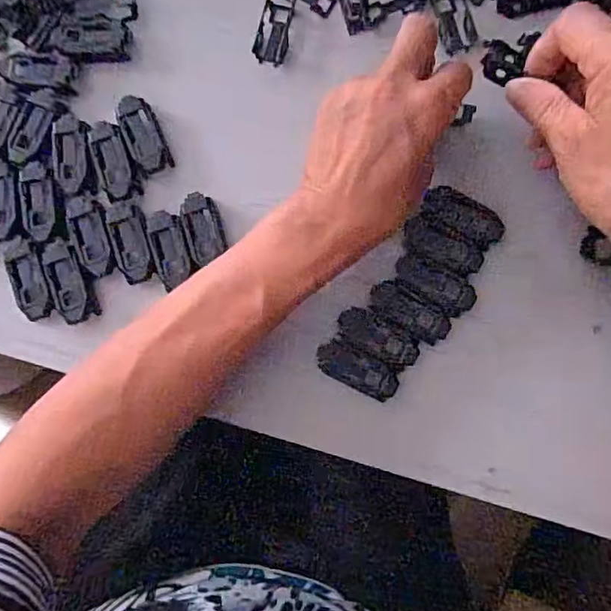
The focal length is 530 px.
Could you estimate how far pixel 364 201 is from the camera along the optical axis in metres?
0.270

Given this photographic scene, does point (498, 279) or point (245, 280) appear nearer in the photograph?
point (245, 280)

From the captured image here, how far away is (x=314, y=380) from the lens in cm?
33.1

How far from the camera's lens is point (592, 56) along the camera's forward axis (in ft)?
0.783

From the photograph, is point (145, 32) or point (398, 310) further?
point (145, 32)

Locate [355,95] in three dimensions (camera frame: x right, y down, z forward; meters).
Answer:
(0.024, -0.102, 0.260)

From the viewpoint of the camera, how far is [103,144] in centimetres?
33.6

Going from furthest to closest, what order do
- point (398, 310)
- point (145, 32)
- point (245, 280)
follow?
point (145, 32)
point (398, 310)
point (245, 280)

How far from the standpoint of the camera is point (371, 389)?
0.315m

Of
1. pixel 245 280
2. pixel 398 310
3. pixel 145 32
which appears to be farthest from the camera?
pixel 145 32

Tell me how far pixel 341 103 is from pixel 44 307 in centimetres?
21.5

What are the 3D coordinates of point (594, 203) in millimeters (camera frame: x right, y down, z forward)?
(137, -48, 250)

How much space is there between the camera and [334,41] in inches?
13.65

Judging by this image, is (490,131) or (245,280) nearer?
(245,280)

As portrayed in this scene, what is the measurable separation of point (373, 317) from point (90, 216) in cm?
18.5

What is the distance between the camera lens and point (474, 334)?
33.5 cm

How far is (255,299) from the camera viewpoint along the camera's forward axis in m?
0.276

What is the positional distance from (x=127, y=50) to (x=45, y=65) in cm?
5.3

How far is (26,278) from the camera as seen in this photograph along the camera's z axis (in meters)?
0.330

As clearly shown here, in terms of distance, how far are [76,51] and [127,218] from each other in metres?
0.114

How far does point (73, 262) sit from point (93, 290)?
2.1cm

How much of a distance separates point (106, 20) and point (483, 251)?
0.912 ft

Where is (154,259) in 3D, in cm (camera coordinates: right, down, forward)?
(-9.2, -2.8, 32.7)
